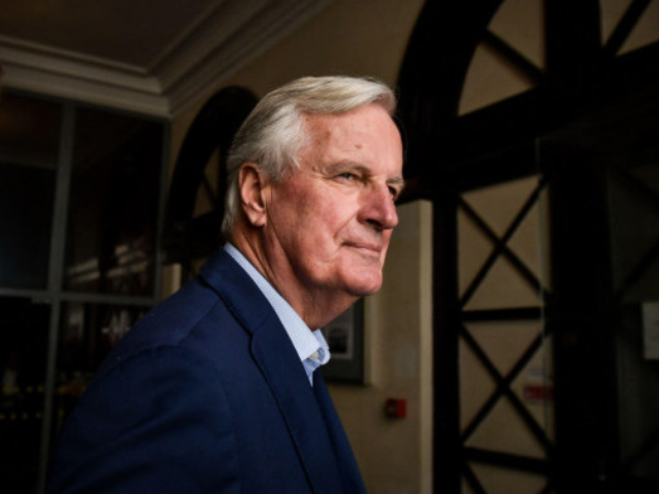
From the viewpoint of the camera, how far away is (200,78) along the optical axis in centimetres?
569

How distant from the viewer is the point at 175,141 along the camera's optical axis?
628cm

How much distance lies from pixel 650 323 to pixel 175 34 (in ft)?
15.3

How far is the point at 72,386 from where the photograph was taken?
5674 mm

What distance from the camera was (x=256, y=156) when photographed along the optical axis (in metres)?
1.20

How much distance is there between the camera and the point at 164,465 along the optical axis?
79cm

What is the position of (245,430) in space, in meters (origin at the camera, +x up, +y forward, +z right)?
(-0.24, 0.86, -0.11)

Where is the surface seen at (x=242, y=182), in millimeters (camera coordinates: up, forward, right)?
(121, 1214, -161)

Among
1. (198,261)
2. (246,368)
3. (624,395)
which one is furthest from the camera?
(198,261)

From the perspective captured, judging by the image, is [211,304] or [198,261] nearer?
[211,304]

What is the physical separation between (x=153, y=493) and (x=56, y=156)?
5695 millimetres

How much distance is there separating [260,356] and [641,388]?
1.20m

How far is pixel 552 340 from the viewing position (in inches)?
77.5

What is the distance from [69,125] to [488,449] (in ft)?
15.7

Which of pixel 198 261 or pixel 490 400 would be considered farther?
pixel 198 261

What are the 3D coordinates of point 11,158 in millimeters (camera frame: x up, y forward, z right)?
(774, 5737, -2763)

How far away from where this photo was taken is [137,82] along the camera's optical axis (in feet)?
20.2

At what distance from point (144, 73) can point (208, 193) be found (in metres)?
1.38

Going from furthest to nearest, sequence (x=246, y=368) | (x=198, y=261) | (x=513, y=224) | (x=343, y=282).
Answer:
(x=198, y=261) → (x=513, y=224) → (x=343, y=282) → (x=246, y=368)

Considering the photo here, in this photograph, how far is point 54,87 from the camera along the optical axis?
5.90 m

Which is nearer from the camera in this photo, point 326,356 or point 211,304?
point 211,304

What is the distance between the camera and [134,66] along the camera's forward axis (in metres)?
5.97

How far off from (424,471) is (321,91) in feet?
7.82
